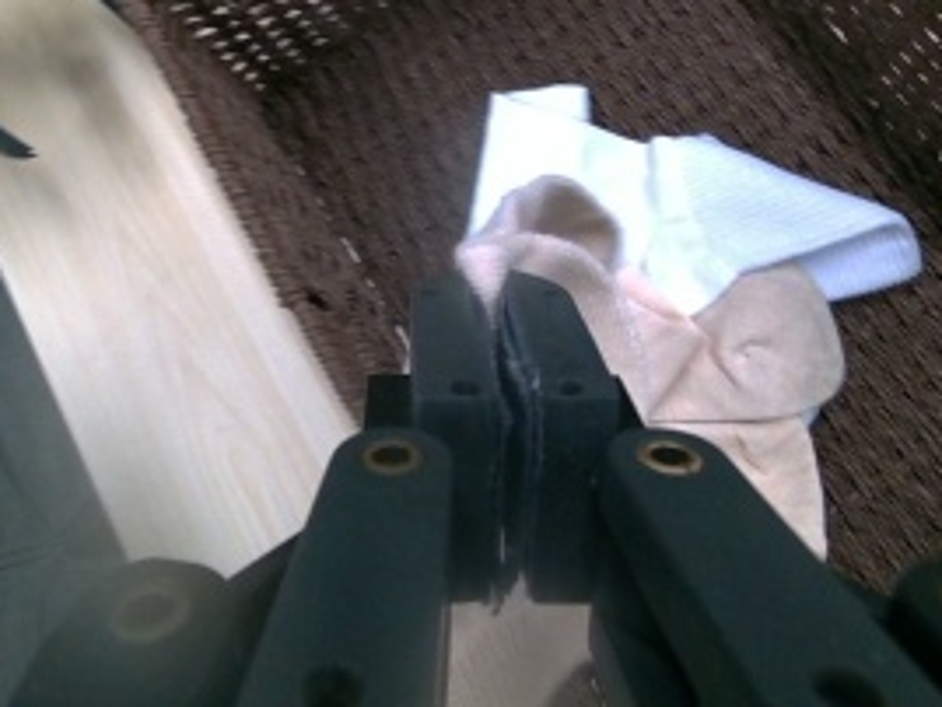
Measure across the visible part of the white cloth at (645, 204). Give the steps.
True size ≈ 17.9 cm
Endpoints: (486, 145), (873, 289)
Apparent size = √((873 − 486)² + (289 − 145)²) = 413 px
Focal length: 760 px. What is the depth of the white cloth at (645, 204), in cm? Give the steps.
Depth = focal length × true size / apparent size = 760 × 17.9 / 413 = 32.9 cm
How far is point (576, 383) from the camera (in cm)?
8.1
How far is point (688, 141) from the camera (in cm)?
33.7
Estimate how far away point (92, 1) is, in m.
0.446
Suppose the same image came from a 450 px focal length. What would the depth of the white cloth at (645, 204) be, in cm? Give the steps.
Depth = focal length × true size / apparent size = 450 × 17.9 / 413 = 19.5 cm
